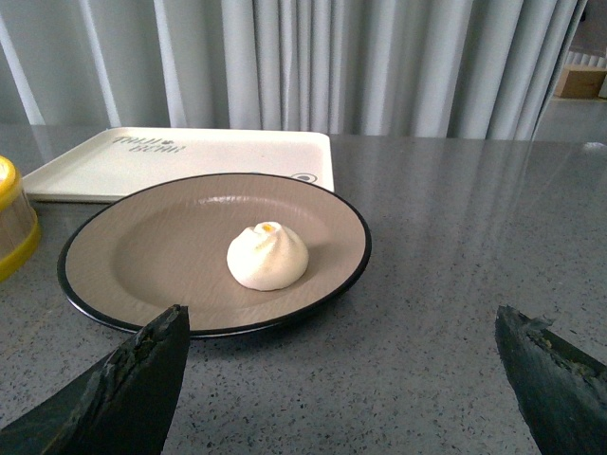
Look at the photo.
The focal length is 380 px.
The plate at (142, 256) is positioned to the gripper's left.
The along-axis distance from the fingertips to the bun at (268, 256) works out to 14 cm.
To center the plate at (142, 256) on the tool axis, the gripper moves 14 cm to the left and 10 cm down.
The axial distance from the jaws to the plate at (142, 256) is 17 cm.
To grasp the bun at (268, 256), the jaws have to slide left.
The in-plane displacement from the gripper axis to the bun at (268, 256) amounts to 3 cm to the left and 7 cm down.
